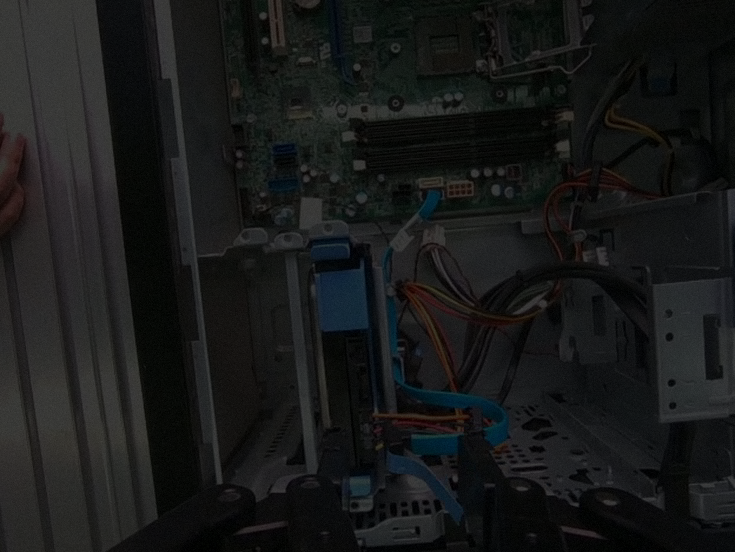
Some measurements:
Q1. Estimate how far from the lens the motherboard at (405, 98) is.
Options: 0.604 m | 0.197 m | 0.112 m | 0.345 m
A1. 0.345 m

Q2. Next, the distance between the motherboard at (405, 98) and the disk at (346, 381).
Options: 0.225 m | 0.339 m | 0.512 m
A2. 0.225 m

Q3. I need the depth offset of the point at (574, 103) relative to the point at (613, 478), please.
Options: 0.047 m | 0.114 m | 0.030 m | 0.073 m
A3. 0.114 m

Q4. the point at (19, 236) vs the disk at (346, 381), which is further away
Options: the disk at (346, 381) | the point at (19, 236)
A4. the point at (19, 236)

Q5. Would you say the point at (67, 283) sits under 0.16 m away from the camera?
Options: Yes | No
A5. No

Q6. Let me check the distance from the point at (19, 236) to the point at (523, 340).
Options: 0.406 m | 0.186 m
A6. 0.406 m

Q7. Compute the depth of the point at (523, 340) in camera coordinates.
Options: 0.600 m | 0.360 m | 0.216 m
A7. 0.360 m

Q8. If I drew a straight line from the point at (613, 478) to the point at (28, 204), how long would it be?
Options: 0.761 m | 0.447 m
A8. 0.447 m

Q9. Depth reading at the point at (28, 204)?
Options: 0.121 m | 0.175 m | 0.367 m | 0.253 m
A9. 0.367 m

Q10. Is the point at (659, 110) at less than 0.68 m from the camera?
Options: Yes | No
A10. Yes

